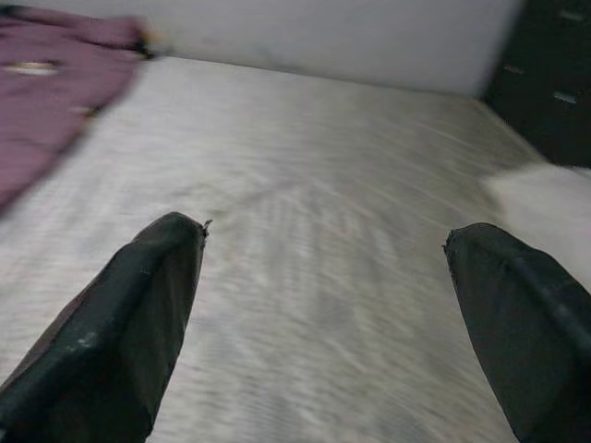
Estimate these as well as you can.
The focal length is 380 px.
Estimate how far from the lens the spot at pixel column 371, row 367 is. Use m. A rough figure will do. It's 0.48 m away.
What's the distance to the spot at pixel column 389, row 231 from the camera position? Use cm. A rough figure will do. 72 cm, roughly.
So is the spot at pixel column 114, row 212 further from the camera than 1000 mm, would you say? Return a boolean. False
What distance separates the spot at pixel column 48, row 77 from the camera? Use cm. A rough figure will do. 98 cm or so.
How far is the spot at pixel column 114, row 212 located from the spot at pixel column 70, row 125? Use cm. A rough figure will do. The distance is about 30 cm.
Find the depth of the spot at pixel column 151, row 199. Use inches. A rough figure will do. That's 27 in.
